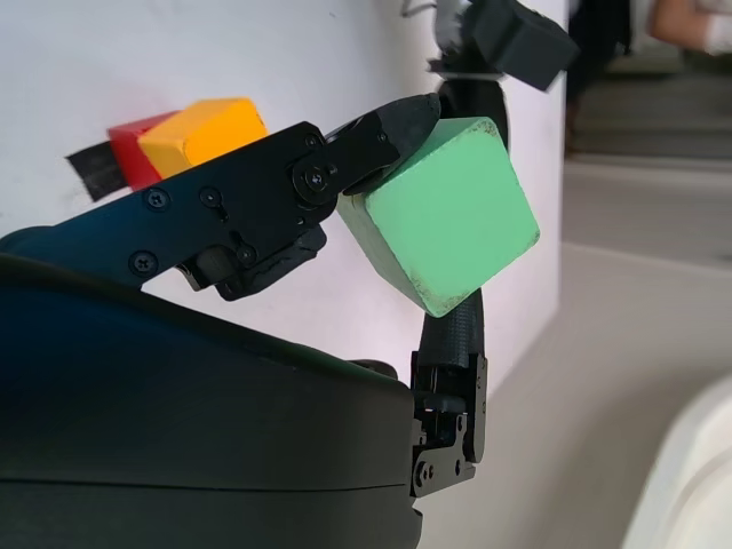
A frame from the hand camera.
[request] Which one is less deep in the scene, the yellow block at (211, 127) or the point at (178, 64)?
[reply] yellow block at (211, 127)
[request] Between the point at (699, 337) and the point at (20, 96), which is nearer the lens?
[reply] point at (20, 96)
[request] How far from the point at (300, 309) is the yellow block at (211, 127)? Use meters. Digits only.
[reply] 0.231
